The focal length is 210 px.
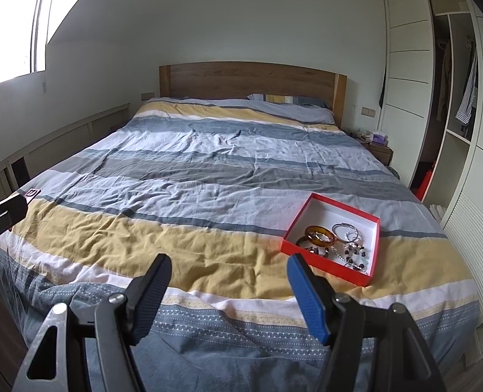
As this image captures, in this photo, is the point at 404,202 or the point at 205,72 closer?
the point at 404,202

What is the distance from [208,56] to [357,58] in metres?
1.503

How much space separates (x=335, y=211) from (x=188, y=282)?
414 mm

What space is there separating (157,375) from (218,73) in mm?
2141

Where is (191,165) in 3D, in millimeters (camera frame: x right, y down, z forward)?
(-183, -116, 759)

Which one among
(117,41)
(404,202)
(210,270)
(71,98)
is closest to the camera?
(210,270)

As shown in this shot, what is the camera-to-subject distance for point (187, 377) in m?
0.168

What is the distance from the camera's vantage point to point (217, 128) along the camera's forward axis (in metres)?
1.234

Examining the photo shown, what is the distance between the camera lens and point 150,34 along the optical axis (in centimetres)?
158.4

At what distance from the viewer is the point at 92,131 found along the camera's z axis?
61.16 inches

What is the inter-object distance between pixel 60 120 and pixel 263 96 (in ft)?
5.870

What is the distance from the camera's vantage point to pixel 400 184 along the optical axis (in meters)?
0.743

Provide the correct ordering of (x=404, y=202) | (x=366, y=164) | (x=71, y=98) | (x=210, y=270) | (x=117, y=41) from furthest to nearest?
1. (x=117, y=41)
2. (x=71, y=98)
3. (x=366, y=164)
4. (x=404, y=202)
5. (x=210, y=270)

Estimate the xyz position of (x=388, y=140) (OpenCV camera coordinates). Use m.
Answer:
(1.497, -0.572, 1.694)

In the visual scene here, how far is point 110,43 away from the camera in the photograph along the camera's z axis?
1.372 meters

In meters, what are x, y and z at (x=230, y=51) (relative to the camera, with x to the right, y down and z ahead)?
(-0.086, -1.408, 1.688)

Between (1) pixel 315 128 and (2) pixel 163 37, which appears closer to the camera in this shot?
(1) pixel 315 128

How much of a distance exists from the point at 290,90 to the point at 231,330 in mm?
2007

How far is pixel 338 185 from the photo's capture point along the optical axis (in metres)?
0.690

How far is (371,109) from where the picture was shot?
1805 millimetres

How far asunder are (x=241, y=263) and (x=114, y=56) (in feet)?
7.645

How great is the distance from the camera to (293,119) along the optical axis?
62.88 inches

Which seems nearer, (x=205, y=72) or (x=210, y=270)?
(x=210, y=270)
